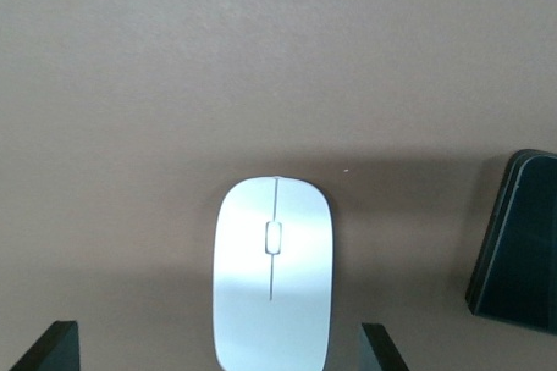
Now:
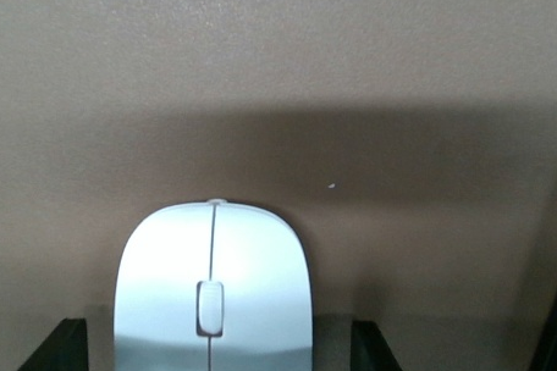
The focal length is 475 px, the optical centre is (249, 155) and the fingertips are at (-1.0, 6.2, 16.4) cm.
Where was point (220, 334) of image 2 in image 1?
[279, 253]
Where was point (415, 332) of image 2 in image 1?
[395, 284]
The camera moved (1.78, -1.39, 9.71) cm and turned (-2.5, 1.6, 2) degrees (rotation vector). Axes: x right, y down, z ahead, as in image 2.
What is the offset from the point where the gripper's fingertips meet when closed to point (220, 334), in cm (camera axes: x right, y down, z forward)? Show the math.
Match in image 1: (279, 253)
Lens distortion: small
With the camera's turn undone = (279, 253) rotated by (2.5, -1.6, -2) degrees = (269, 231)
Parallax in y = 231 - 334 = -103 px
Pixels from centre = 231 - 155 = 76 px
Depth = (focal length × move down - pixels from centre × move ahead) / parallax = (475 × (-1.39) - 76 × 9.71) / (-103) = (-660.25 - 737.96) / (-103) = -1398.21 / (-103) = 13.6 cm
Right of the camera = (x - centre x) × depth / focal length = (220 - 249) × 13.6 / 475 = -0.8 cm
Down from the camera = (y - centre y) × depth / focal length = (334 - 155) × 13.6 / 475 = 5.1 cm
From the fingertips = (right, down, depth) - fingertips = (-0.8, 5.1, 13.6) - (-1.0, 6.2, 16.4) = (0.2, -1.1, -2.8) cm
Between the fingers? maybe
